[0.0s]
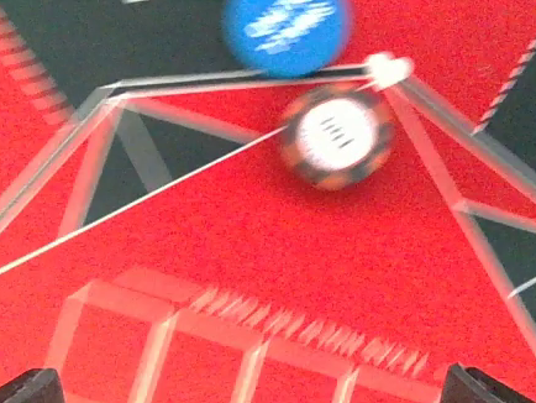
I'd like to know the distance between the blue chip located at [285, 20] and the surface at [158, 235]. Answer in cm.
10.2 centimetres
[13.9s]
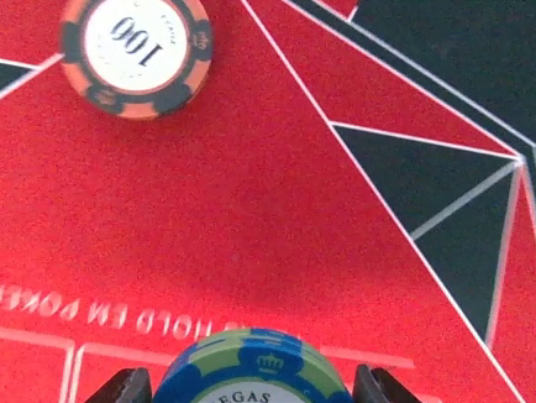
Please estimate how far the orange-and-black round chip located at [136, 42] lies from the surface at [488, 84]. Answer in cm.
10.4 centimetres
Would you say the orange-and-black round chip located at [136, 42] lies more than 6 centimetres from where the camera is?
Yep
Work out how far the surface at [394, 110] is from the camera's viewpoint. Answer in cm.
14.7 centimetres
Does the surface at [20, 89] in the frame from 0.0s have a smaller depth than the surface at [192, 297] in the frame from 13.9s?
Nope
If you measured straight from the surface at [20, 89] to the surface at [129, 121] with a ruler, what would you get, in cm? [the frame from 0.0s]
4.7 centimetres
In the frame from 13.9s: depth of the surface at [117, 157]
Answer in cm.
13.8 centimetres
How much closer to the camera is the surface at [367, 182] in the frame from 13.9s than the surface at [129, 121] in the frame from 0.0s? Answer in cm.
5.0 centimetres
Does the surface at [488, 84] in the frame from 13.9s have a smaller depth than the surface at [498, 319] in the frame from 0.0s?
Yep
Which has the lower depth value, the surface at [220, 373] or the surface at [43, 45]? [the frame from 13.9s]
The surface at [220, 373]
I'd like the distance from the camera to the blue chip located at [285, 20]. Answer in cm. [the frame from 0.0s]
20.2 centimetres
